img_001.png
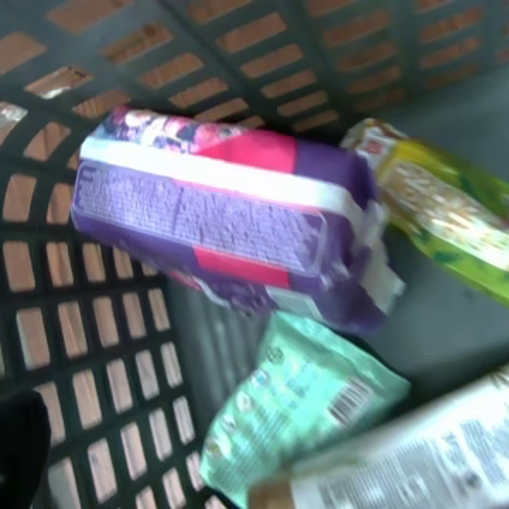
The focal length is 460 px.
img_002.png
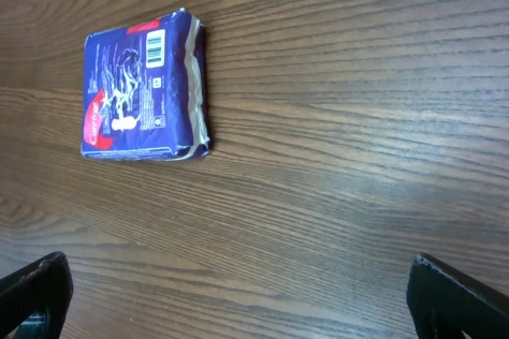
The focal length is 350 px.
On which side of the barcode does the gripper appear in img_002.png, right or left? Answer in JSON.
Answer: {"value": "right"}
